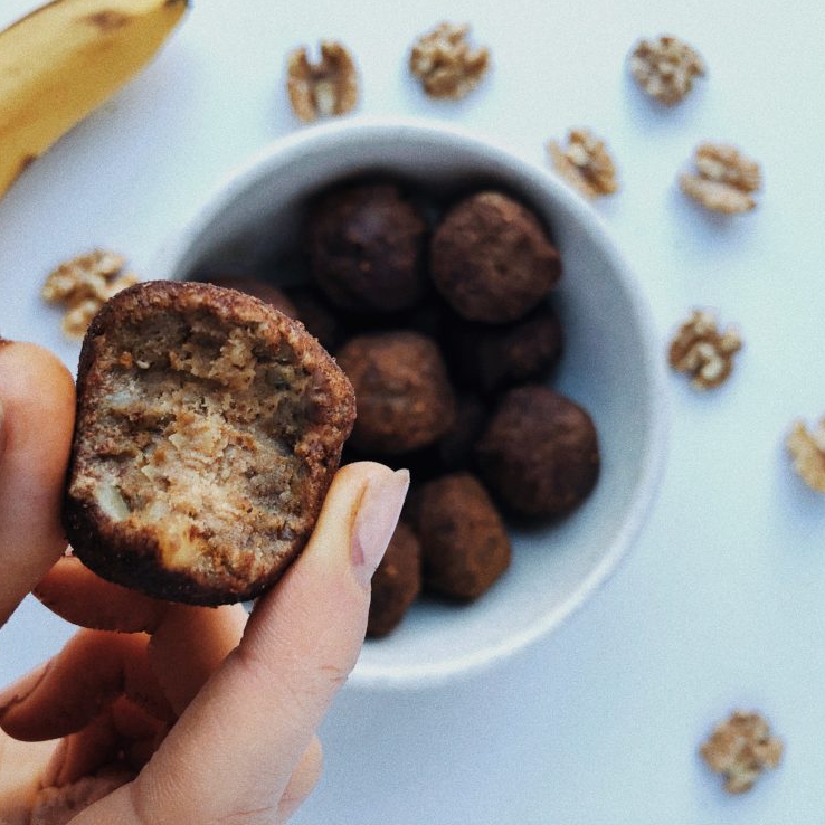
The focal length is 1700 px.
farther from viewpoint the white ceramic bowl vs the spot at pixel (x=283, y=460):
white ceramic bowl
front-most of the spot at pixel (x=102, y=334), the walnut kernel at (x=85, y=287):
spot at pixel (x=102, y=334)
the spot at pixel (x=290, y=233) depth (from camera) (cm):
52
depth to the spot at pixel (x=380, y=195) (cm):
50
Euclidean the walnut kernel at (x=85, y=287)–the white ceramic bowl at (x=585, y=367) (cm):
16
